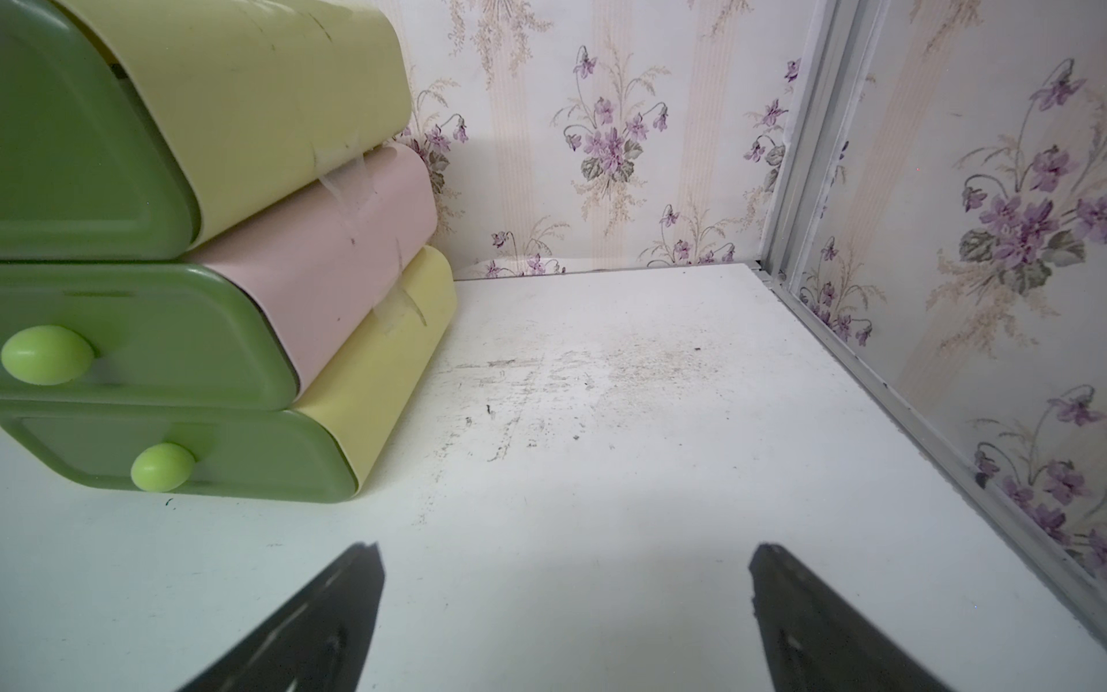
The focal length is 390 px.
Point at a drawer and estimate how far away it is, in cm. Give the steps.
Location: (180, 180)
Edges: (100, 42), (100, 260)
Size in pixels = 260 - 42 = 218 px
True size: about 7.5 cm
Depth = focal length * true size / size in pixels = 390 * 7.5 / 218 = 13.4 cm
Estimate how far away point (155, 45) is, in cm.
12.2
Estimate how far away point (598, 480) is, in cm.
24.3
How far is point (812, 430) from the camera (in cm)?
26.6
